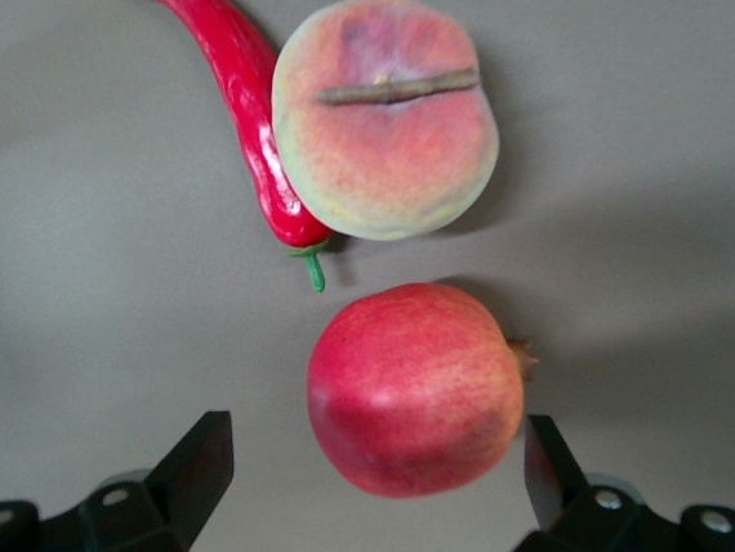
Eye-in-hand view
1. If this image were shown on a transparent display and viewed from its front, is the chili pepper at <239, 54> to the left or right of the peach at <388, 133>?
Left
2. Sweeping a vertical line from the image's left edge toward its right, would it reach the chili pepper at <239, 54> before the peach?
Yes
